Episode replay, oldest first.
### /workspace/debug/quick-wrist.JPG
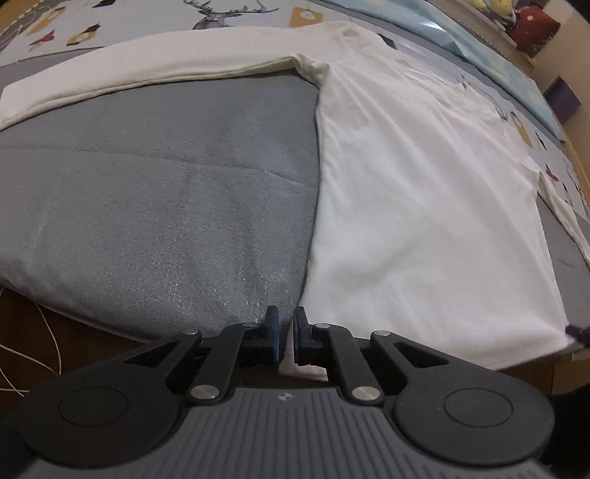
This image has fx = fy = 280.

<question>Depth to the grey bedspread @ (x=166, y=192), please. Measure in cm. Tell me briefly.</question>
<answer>Looks like 20.6 cm.</answer>
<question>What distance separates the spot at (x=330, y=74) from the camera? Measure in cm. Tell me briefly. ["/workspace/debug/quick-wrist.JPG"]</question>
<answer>29.0 cm or so.</answer>
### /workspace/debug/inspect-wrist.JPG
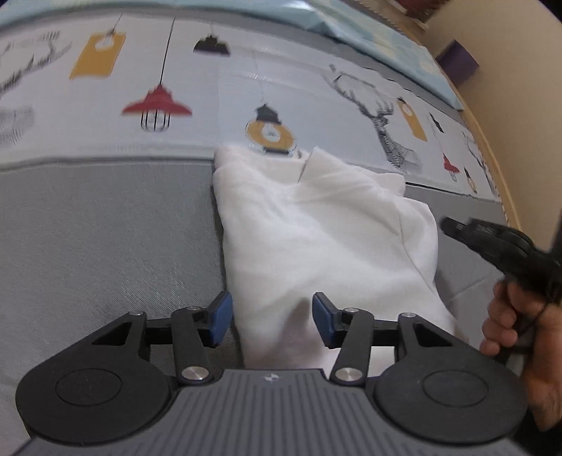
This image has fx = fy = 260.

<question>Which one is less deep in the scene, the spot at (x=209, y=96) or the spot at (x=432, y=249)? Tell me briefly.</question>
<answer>The spot at (x=432, y=249), by the look of it.</answer>
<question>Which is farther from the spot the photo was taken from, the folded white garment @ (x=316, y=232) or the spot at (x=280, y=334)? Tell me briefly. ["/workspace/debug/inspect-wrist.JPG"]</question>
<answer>The folded white garment @ (x=316, y=232), I'd say.</answer>
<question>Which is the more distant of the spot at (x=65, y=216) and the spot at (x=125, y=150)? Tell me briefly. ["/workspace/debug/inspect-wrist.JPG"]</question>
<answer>The more distant is the spot at (x=125, y=150).</answer>
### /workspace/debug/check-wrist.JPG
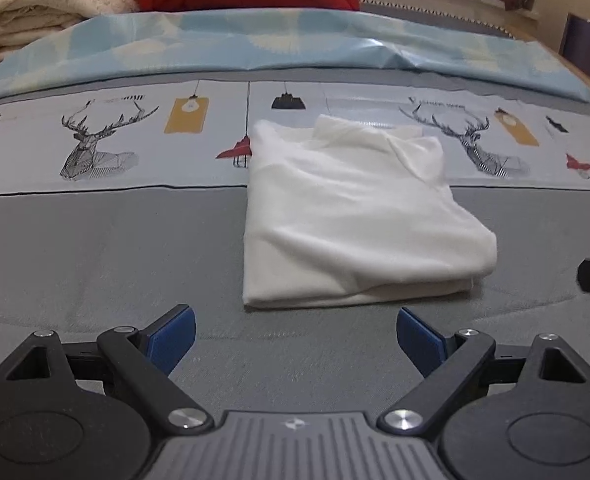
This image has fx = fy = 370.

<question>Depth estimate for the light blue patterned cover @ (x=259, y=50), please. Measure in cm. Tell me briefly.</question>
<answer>Roughly 70.5 cm.</answer>
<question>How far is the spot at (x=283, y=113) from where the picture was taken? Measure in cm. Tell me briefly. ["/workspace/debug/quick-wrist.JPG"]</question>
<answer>Close to 26.6 cm.</answer>
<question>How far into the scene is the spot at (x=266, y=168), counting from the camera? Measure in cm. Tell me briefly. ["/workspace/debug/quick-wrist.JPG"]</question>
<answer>Approximately 23.5 cm.</answer>
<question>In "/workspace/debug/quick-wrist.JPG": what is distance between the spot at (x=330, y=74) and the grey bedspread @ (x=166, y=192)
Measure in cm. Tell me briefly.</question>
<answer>About 24.3 cm apart.</answer>
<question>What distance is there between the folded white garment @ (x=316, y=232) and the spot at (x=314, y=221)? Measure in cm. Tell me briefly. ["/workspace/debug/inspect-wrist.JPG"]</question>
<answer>1.1 cm or so.</answer>
